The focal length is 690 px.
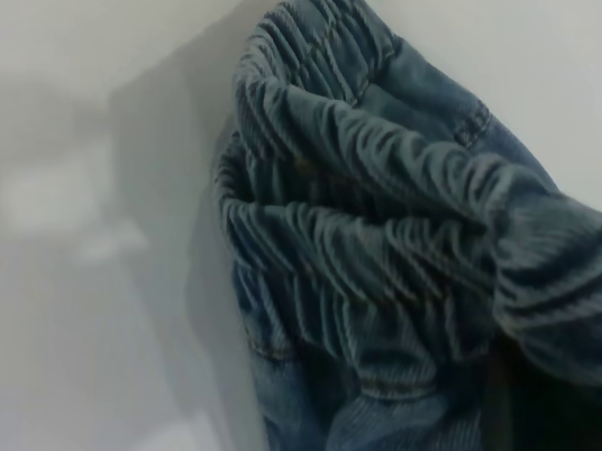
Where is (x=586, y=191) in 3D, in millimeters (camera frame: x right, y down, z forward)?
(152, -18, 365)

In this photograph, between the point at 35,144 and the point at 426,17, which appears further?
the point at 426,17

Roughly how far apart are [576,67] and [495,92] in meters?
0.07

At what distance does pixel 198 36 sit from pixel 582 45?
0.22 metres

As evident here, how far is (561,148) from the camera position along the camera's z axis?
0.35 m

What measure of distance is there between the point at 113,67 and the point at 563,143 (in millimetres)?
233

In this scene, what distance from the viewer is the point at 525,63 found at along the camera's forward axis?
339mm

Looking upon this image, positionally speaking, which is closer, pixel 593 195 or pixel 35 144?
pixel 35 144

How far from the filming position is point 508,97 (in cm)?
33.2

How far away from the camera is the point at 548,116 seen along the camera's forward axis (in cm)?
34.9

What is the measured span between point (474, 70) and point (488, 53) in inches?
0.50

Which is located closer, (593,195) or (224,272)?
(224,272)

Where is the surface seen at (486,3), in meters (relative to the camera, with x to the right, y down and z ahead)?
(0.088, -0.105, 0.326)

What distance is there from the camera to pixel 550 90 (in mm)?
350

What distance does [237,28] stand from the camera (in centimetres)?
25.4

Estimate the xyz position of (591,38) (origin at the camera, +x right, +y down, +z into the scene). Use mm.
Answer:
(155, -100, 369)

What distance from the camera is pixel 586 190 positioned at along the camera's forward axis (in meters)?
0.36

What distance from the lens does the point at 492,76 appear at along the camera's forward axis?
327 millimetres

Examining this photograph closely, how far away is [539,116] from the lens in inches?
13.57

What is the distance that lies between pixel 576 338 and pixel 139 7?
185mm

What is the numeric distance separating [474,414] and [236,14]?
0.17m
